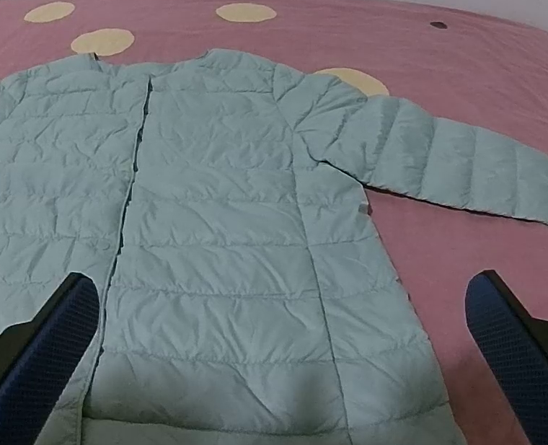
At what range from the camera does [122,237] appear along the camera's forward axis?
350mm

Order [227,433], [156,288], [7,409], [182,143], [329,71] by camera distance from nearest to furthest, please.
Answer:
[7,409], [227,433], [156,288], [182,143], [329,71]

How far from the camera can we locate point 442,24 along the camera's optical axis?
788 mm

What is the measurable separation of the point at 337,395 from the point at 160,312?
13.4 centimetres

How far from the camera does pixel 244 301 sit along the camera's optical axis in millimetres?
318

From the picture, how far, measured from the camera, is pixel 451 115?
1.813 feet

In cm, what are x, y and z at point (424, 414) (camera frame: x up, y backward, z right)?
(-12.8, -25.8, 9.5)

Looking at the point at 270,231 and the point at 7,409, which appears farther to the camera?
the point at 270,231

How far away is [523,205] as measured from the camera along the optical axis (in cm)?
42.9

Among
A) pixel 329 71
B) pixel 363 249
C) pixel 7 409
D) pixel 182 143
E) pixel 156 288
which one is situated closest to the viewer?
pixel 7 409

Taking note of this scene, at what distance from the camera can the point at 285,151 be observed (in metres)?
0.43

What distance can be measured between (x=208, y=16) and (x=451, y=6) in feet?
1.76

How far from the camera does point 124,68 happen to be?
1.785ft

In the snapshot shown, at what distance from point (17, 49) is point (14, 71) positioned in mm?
91

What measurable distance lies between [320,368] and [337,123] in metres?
0.28

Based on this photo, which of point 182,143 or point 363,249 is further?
point 182,143

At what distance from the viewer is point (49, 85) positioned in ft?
1.64

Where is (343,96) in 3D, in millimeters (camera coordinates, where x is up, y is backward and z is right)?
(148, -503, 83)

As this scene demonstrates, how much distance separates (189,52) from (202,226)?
1.237 ft

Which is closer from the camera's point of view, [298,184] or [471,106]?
[298,184]

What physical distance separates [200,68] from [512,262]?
437 mm

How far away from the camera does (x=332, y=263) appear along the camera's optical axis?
1.160 ft

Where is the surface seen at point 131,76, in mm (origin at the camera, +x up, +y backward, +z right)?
(185, -529, -186)
